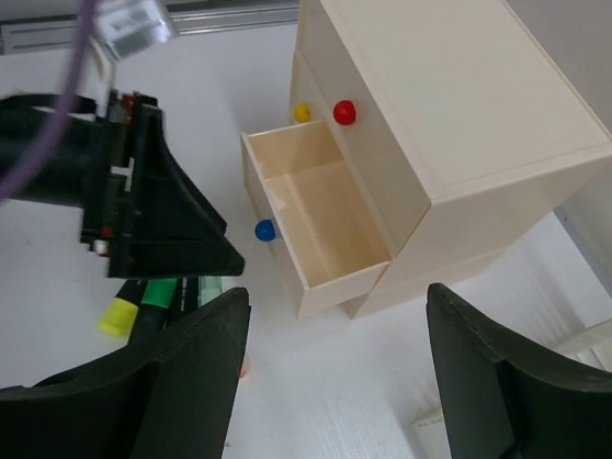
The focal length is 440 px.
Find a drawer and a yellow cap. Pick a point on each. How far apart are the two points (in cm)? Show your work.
Drawer: pixel (327, 247), depth: about 40.3 cm
Yellow cap: pixel (115, 323), depth: about 40.4 cm
Offset in the image plane: about 21.2 cm
Depth offset = 40.4 - 40.3 = 0.1 cm
Straight-line distance = sqrt(offset in the image plane^2 + depth offset^2) = sqrt(21.2^2 + 0.1^2) = 21.2 cm
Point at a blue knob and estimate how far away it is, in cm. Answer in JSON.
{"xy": [264, 227], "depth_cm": 35.9}
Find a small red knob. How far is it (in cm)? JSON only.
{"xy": [344, 110], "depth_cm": 32.7}
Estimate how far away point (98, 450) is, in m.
0.062
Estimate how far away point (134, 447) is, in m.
0.072
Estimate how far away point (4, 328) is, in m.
0.394
